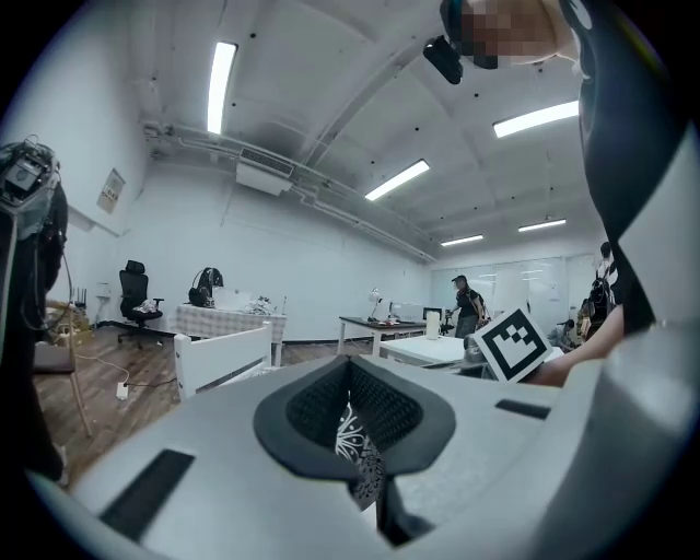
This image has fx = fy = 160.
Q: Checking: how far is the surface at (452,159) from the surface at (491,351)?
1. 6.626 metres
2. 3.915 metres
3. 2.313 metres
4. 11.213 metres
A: 2
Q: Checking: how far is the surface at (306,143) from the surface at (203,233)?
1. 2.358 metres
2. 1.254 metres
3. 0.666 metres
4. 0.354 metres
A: 1
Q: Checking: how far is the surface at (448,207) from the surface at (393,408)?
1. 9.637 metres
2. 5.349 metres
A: 2
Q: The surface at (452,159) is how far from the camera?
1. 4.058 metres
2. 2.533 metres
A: 2
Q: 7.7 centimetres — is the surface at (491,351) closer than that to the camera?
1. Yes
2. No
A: 2
